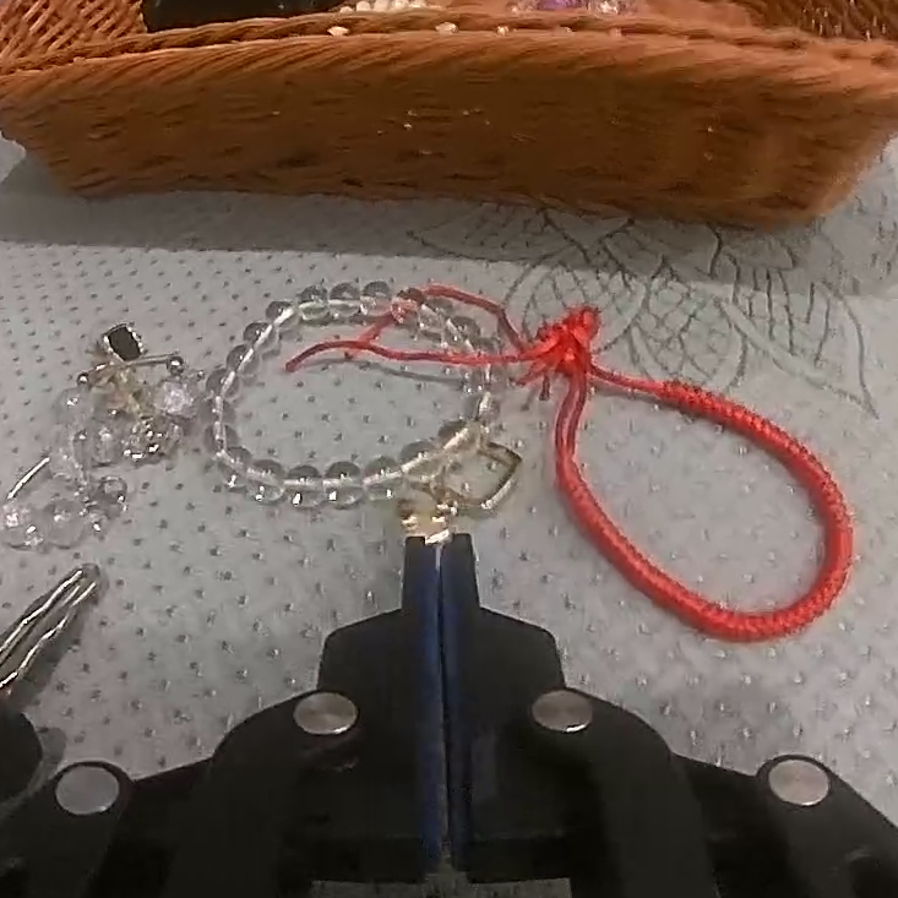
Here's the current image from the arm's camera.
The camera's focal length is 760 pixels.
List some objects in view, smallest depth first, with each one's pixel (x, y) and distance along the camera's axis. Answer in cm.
- clear bead bracelet: [429, 464], 14.2 cm
- red string bracelet: [565, 347], 15.1 cm

